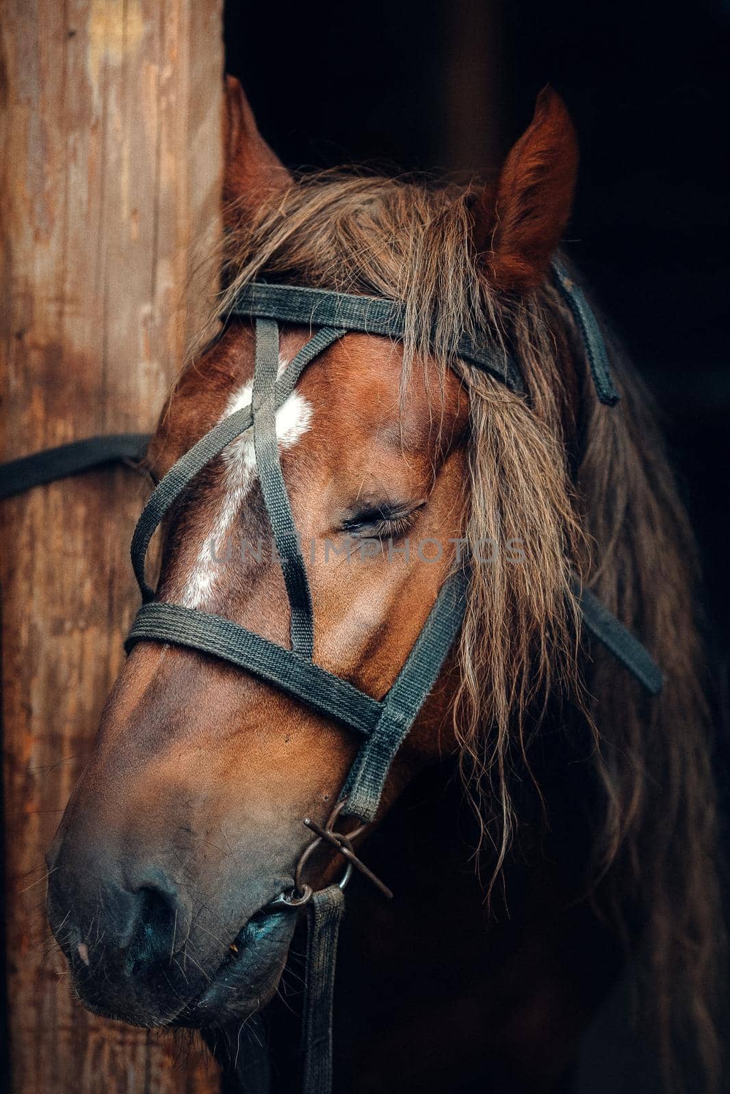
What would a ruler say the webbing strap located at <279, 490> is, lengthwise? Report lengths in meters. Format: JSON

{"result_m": 0.215}

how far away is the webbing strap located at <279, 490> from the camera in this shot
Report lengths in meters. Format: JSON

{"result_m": 0.694}

